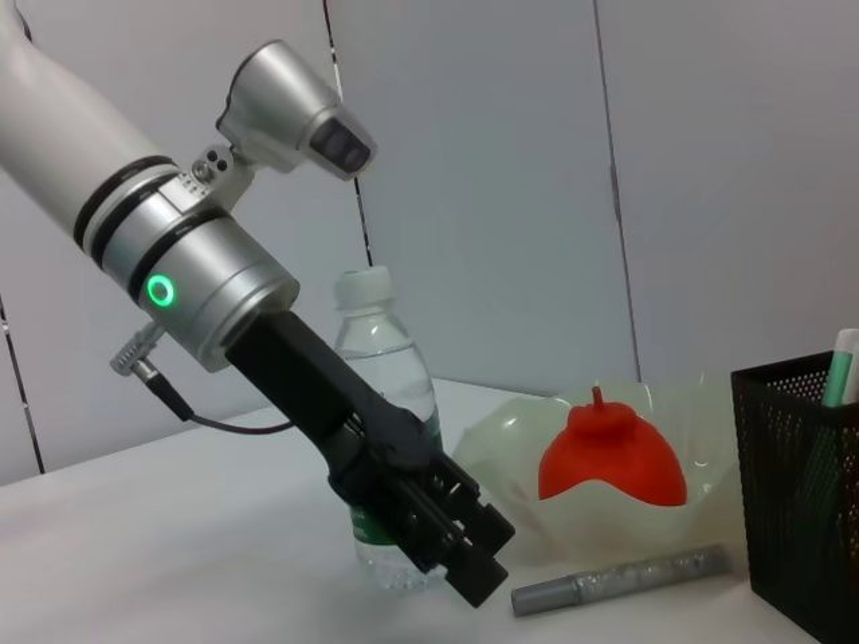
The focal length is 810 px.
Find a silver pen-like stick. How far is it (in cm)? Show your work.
Pixel: (624, 582)
Opposite edges: (511, 604), (728, 558)
Apparent span = sqrt((728 - 511)^2 + (604 - 558)^2) = 222 px
Physical span ≈ 11.5 cm
Depth = focal length * physical span / apparent span = 810 * 11.5 / 222 = 42.0 cm
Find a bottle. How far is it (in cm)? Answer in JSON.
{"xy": [404, 379], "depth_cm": 43.8}
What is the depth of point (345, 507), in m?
0.599
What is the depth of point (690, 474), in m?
0.531
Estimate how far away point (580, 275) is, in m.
0.725
